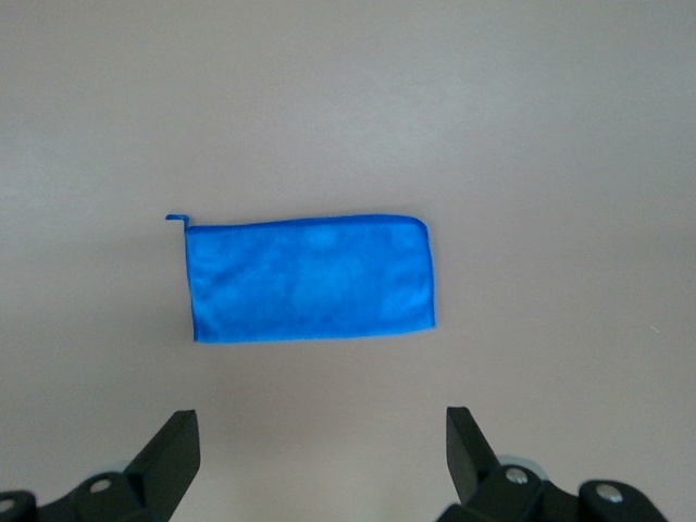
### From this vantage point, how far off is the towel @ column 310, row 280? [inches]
Approximately 20.3 inches.

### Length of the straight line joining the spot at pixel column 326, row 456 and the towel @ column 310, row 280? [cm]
Approximately 24.8 centimetres.

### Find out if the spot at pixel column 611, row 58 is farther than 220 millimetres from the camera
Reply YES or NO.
YES.

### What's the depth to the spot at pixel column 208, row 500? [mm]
Approximately 581 millimetres.

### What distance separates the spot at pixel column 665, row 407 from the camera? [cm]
Approximately 56.1 centimetres.

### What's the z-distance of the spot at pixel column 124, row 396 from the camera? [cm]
Approximately 54.5 centimetres.

